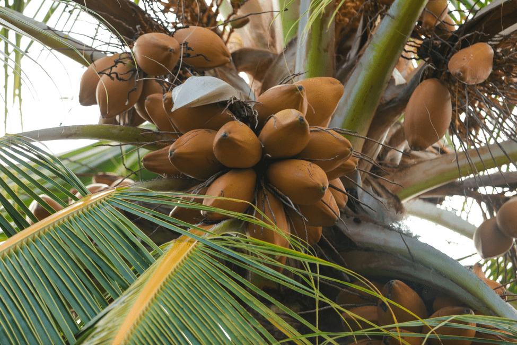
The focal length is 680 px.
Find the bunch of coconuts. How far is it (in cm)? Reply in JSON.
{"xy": [261, 160], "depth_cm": 184.4}
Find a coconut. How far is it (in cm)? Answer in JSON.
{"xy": [427, 114], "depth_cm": 209.0}
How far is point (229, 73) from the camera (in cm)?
243.6
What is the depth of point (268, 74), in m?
2.578
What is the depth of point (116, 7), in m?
2.306
